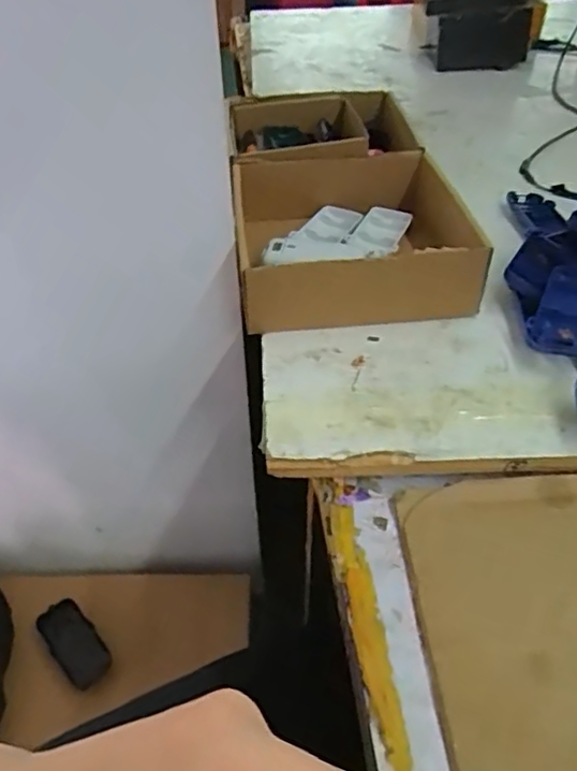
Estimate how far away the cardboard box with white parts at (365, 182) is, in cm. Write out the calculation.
Edges: (236, 247), (492, 247)
Actual span ≈ 26.8 cm
Span in the image = 492 - 236 = 256 px
Focal length ≈ 630 px
Depth = focal length × actual span / span in the image = 630 × 26.8 / 256 = 66.0 cm
